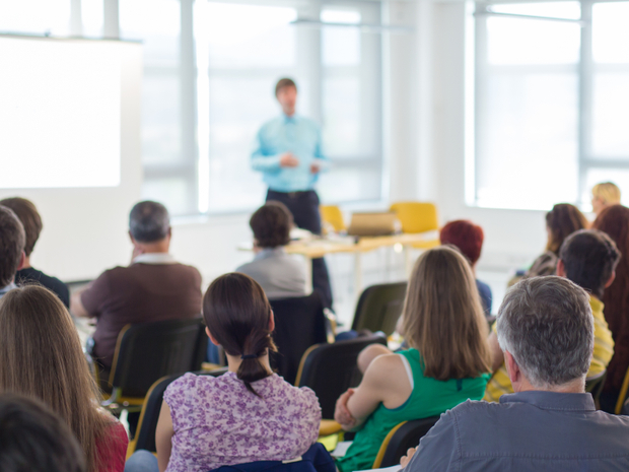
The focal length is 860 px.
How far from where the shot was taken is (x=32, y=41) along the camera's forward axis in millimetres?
6090

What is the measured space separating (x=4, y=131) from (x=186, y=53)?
234cm

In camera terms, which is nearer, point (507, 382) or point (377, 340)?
point (507, 382)

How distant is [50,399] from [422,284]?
1.11 meters

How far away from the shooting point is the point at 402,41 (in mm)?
9483

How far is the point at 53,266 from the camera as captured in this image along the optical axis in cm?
632

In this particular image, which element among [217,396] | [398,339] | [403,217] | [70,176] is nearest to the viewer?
[217,396]

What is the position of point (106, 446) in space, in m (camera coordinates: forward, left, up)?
(1.87, 0.44, -0.45)

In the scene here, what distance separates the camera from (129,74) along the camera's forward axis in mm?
6587

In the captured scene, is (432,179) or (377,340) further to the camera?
(432,179)

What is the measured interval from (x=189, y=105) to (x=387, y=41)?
256 cm

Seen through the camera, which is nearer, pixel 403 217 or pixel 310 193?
pixel 310 193

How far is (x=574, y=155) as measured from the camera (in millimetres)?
9025

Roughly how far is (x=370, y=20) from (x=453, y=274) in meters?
7.18

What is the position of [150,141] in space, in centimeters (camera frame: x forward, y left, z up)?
(782, 145, 84)

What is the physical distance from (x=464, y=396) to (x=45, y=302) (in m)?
1.17

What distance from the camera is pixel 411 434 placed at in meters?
2.26

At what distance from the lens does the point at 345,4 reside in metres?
8.93

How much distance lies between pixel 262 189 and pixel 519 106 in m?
3.04

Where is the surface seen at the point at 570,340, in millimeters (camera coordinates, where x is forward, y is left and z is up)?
(1594, -484, -198)

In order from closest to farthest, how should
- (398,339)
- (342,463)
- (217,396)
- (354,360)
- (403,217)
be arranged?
1. (217,396)
2. (342,463)
3. (354,360)
4. (398,339)
5. (403,217)

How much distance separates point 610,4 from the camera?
857 centimetres

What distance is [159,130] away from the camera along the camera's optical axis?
25.8 ft
